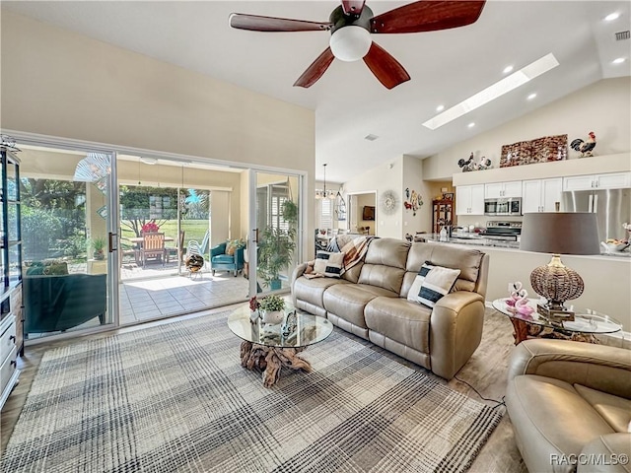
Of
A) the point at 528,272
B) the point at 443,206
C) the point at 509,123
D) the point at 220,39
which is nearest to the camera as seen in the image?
the point at 220,39

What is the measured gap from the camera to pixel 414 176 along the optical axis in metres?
8.21

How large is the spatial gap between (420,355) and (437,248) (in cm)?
122

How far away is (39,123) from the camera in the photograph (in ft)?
9.34

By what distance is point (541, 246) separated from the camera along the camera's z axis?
2.15 metres

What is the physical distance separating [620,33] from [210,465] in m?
6.55

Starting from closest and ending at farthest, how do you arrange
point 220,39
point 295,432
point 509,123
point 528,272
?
point 295,432 → point 220,39 → point 528,272 → point 509,123

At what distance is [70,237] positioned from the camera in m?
3.23

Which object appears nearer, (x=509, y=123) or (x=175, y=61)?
(x=175, y=61)

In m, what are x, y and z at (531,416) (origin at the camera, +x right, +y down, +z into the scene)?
(1.02, 0.85, 1.33)

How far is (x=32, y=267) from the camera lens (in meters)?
3.03

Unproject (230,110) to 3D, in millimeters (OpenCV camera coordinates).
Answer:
(-1231, -1815, 4078)

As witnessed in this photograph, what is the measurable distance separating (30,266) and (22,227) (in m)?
0.42

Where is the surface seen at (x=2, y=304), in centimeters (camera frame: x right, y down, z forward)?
(-232, 51, 209)

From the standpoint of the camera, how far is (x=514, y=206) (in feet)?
20.8

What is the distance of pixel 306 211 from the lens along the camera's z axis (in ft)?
16.7

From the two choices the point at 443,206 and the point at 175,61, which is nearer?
the point at 175,61

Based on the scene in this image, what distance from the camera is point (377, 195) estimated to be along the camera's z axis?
343 inches

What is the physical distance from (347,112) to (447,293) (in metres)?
3.77

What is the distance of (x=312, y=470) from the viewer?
1.53 meters

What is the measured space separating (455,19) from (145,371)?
11.7ft

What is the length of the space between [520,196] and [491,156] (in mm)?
1313

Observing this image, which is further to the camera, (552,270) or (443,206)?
(443,206)
